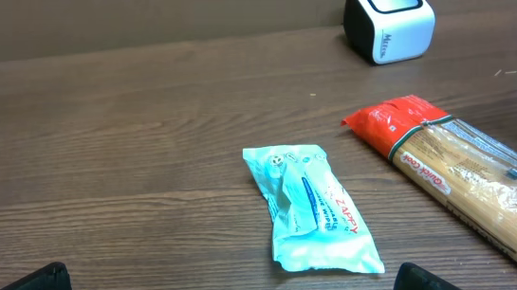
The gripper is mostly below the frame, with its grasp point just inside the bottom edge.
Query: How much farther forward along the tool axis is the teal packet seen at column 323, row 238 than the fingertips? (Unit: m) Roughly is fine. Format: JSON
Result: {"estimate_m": 0.12}
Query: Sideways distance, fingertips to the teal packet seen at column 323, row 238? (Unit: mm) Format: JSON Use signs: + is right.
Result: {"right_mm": 74}
